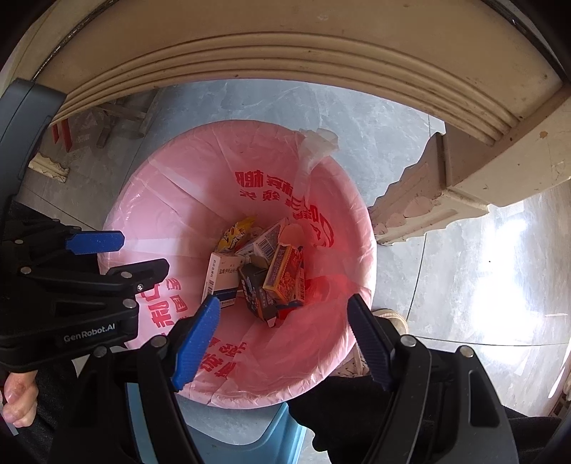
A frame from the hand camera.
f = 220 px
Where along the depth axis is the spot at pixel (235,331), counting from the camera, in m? 0.286
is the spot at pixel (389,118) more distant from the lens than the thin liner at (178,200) yes
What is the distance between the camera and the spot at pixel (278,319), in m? 0.326
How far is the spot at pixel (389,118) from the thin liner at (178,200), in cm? 52.4
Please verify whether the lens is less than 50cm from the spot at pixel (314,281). yes
